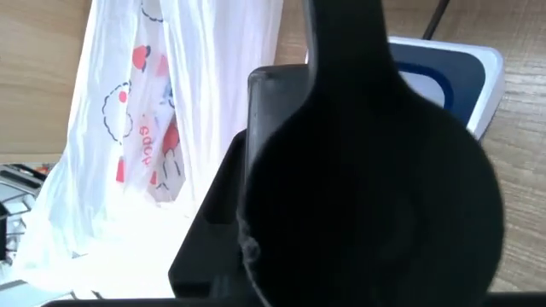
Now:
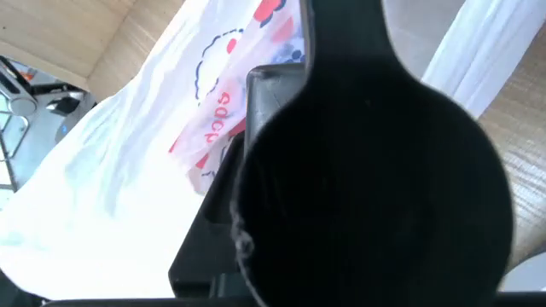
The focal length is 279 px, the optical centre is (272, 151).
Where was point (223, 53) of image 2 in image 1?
[118, 105]
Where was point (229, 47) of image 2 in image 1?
[122, 98]
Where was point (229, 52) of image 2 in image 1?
[124, 101]
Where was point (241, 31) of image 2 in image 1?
[125, 84]
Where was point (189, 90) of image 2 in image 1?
[107, 138]
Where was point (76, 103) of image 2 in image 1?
hidden
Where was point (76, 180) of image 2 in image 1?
[57, 225]
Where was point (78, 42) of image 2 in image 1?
[47, 130]
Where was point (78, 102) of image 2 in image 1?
hidden
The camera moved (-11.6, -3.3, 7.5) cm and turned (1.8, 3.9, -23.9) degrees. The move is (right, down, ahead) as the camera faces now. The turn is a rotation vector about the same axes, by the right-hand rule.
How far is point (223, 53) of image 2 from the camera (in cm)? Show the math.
In image 1: (118, 105)
Lens distortion: small
Corrected for the turn = (118, 105) rotated by (-1.8, -3.9, 23.9) degrees = (126, 48)
Disparity in x = 126 - 223 = -97 px
Pixels from centre = 126 - 272 = -146 px
Depth = (focal length * move right - pixels from centre * move ahead) / disparity = (279 * (-11.6) - (-146) * 7.5) / (-97) = (-3236.4 - (-1095)) / (-97) = -2141.4 / (-97) = 22.1 cm
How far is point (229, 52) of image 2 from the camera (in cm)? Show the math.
In image 1: (124, 101)
Lens distortion: small
Corrected for the turn = (124, 101) rotated by (-1.8, -3.9, 23.9) degrees = (133, 47)
Disparity in x = 133 - 229 = -96 px
Pixels from centre = 133 - 272 = -139 px
Depth = (focal length * move right - pixels from centre * move ahead) / disparity = (279 * (-11.6) - (-139) * 7.5) / (-96) = (-3236.4 - (-1042.5)) / (-96) = -2193.9 / (-96) = 22.9 cm
